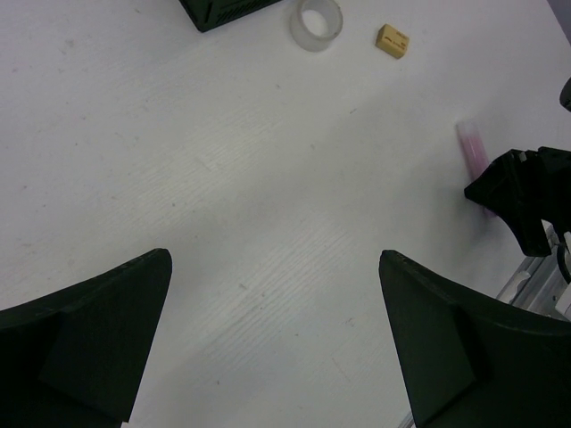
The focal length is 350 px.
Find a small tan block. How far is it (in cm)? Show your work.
Pixel: (392, 40)
Endpoints: (378, 33), (406, 50)
Span in pixels = √((406 - 378)² + (50 - 33)²) = 33 px
Actual span ≈ 3.5 cm
Distance = focal length × actual span / span in pixels = 350 × 3.5 / 33 = 37.1 cm
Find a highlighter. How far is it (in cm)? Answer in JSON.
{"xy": [471, 151], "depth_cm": 40.4}
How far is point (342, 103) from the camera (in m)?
0.35
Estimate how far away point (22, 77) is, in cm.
24.5
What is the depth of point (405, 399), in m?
0.34
